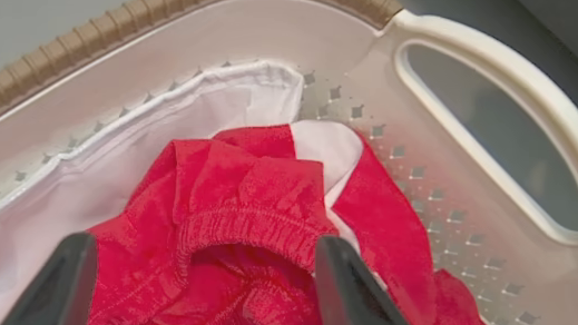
Question: please estimate depth for the surface at (470, 25)
Use a full sentence.
Answer: The distance between the lens and the surface at (470, 25) is 16.5 in.

Question: Which one is deeper in the image, the surface at (247, 233) or the surface at (366, 212)? Use a full sentence.
Answer: Ranking the surface at (366, 212) and the surface at (247, 233) by depth, the farther comes out as the surface at (366, 212).

Question: How far is the surface at (160, 207) from me, looking through this camera? Use a full sentence.
Answer: The surface at (160, 207) has a depth from the camera of 8.5 in.

Question: Give the 3D distance separating the surface at (433, 236) and the surface at (247, 233). Use a full sentence.
Answer: The Euclidean distance from the surface at (433, 236) to the surface at (247, 233) measures 4.1 in.

